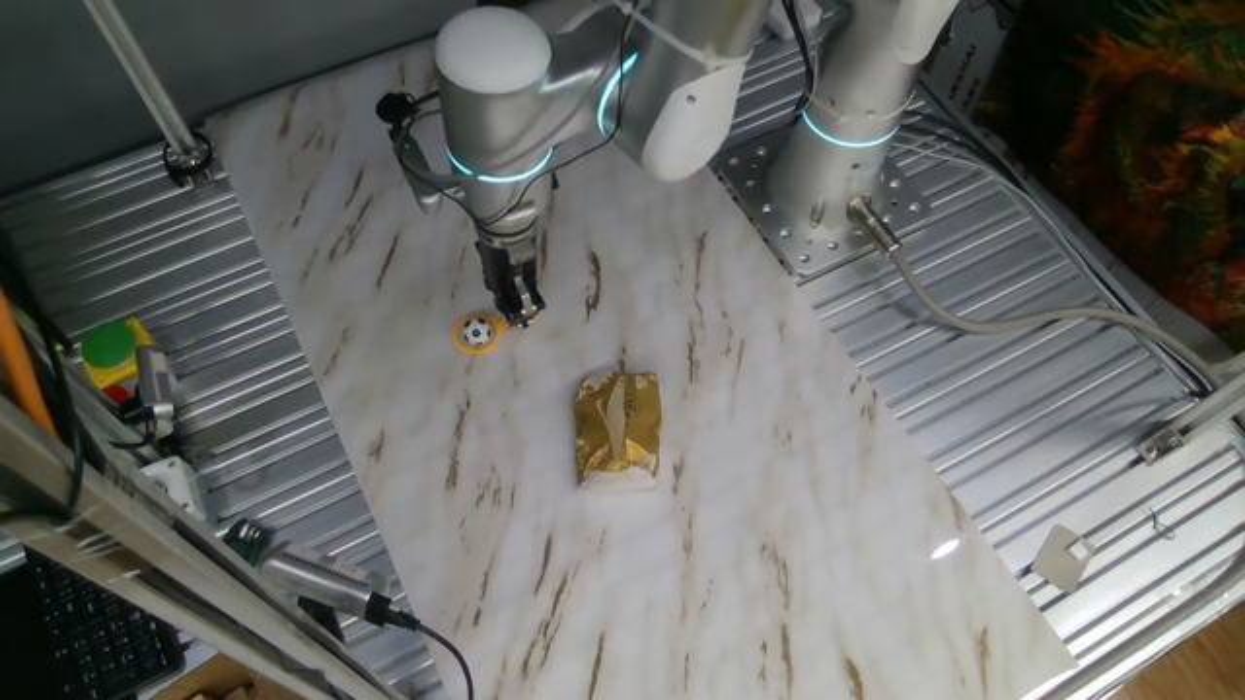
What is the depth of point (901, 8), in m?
0.89
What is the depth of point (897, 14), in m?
0.90
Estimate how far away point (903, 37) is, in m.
0.93
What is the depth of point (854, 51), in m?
0.98
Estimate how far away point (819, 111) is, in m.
1.07
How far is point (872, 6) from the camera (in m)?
0.92
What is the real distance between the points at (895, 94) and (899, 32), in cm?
10.9
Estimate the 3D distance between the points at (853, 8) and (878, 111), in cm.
13.7
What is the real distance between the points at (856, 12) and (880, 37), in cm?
3.6
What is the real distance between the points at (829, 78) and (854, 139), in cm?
8.8
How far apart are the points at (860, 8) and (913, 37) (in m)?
0.06
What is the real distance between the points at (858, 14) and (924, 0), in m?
0.08
